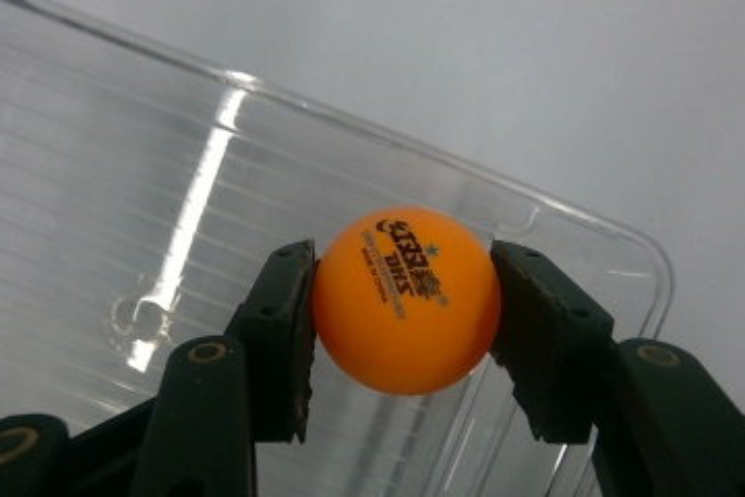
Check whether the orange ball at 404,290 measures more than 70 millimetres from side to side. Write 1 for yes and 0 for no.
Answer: 0
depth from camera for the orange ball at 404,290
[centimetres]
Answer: 6.9 centimetres
